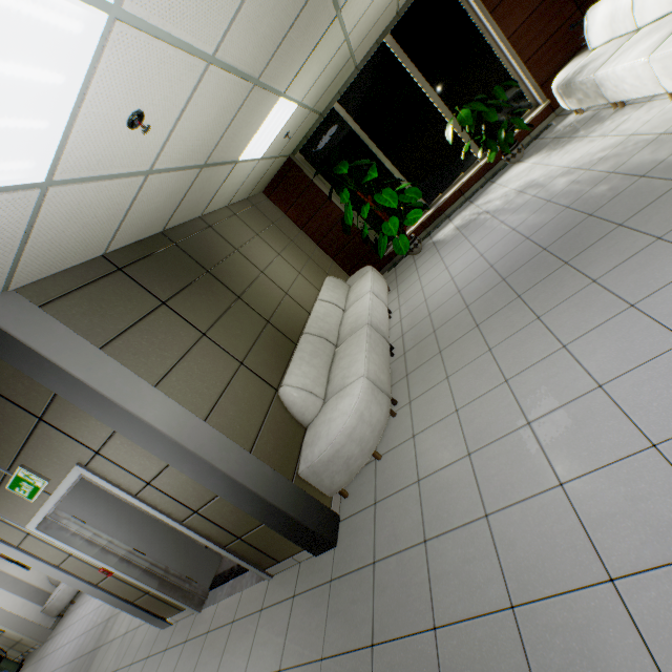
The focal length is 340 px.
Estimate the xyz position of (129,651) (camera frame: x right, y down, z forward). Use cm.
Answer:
(-297, 455, 484)

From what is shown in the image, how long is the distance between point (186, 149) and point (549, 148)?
18.4 ft

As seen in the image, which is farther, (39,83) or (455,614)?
(455,614)

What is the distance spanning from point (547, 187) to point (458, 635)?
202 inches

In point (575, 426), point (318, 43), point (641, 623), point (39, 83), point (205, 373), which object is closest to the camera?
point (641, 623)

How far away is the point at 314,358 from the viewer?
14.3 ft

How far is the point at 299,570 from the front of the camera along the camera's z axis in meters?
3.21

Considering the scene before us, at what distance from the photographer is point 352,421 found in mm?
3252

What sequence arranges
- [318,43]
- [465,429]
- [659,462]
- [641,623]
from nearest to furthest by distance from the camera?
1. [641,623]
2. [659,462]
3. [465,429]
4. [318,43]

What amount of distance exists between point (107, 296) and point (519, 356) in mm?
3662

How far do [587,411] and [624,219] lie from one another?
6.73ft

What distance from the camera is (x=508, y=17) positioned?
225 inches

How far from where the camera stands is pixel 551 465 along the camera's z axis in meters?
2.08

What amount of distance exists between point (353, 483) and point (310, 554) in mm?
754

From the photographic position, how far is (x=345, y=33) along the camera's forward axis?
174 inches

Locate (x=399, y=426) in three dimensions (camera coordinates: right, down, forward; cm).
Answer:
(67, 96, 354)

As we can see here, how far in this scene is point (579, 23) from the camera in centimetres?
543

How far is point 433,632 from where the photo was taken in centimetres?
196

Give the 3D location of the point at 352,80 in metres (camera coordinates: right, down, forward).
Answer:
(0.31, -4.86, 6.38)

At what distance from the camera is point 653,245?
2.61 m

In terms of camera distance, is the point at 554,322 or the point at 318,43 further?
the point at 318,43

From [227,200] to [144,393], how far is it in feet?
13.0

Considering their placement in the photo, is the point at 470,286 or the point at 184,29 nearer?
the point at 184,29
